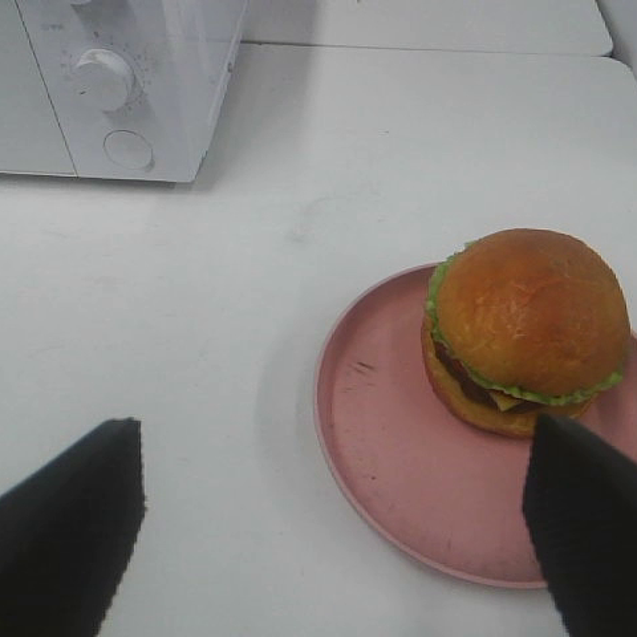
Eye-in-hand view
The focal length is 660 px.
**Seen from the camera, which direction should I sweep my arm to get from the burger over to the round button at (128, 149): right or left?**
left

**In a left-to-right scan of the image, is the pink plate at (437, 483) met after or before the midpoint?**
after

**If the picture were rotated 90 degrees clockwise, would the round button at (128, 149) appear above or below the burger?**
above

**In a nearest-first ordering of the round button at (128, 149) and the burger by distance from the camera, would placing the burger first be correct or wrong?**
correct

